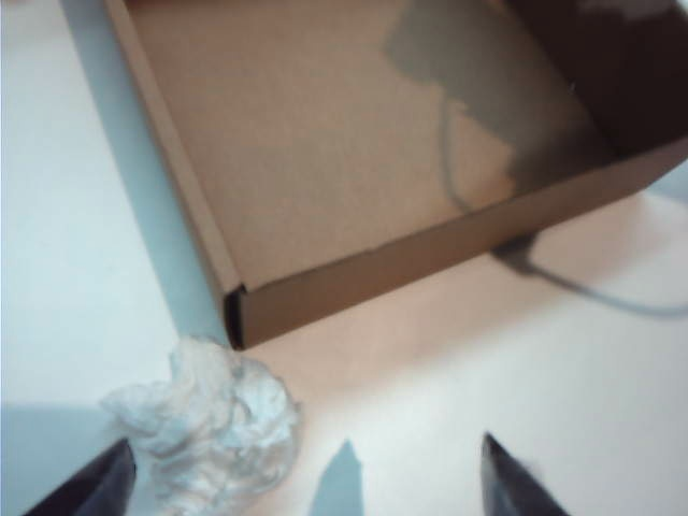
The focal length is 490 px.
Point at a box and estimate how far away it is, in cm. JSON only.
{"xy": [355, 145], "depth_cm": 21.0}
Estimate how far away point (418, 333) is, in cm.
18.6
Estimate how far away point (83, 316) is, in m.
0.164
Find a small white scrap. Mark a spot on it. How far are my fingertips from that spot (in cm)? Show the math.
Where the fingertips would meet: pixel (305, 454), depth ~ 9.5 cm
Small white scrap: pixel (216, 427), depth ~ 13.9 cm
Forward = object depth - fingertip depth = 13.9 - 9.5 = 4.4 cm
Right of the fingertips ~ -3.0 cm
Down from the fingertips ~ 1.0 cm
Distance = sqrt(forward**2 + right**2 + down**2) = sqrt(4.4**2 + (-3.0)**2 + 1.0**2) = 5.4 cm
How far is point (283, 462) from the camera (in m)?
0.138
